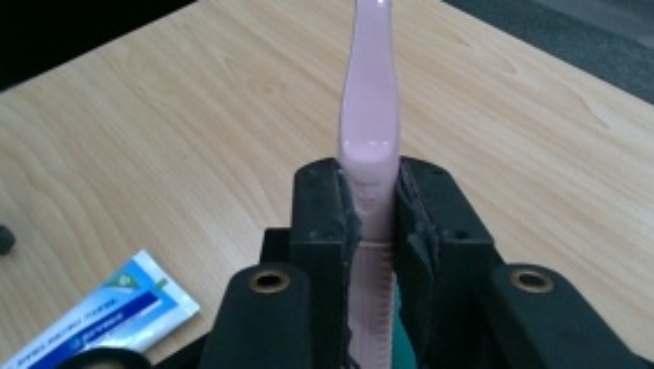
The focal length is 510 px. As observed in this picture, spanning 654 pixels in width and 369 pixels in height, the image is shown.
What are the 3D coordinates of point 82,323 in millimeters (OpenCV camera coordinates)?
(-133, 76, 275)

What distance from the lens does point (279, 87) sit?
0.419 meters

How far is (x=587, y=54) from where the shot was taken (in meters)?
1.351

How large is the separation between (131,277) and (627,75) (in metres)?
1.372

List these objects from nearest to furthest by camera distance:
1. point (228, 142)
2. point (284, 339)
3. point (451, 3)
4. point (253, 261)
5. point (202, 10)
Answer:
point (284, 339)
point (253, 261)
point (228, 142)
point (202, 10)
point (451, 3)

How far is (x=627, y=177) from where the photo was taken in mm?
342

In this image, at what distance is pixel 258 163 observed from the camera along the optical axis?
368 mm

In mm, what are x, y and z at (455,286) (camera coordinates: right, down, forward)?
(19, 15, 76)

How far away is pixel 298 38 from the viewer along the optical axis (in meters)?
0.460

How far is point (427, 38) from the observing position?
449 millimetres

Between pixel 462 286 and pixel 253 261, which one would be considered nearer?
pixel 462 286

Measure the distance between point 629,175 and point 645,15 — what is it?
1.341 m

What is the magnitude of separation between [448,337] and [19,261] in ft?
1.094

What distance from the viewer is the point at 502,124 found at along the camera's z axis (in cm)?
37.9

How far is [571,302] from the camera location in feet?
0.218

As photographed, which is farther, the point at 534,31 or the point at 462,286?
the point at 534,31

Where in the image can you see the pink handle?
[369, 89]

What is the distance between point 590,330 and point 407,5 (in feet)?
1.520
